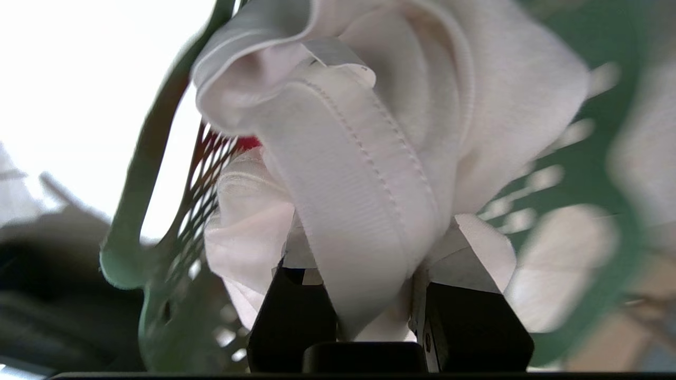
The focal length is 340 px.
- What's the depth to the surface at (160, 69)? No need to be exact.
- 19in
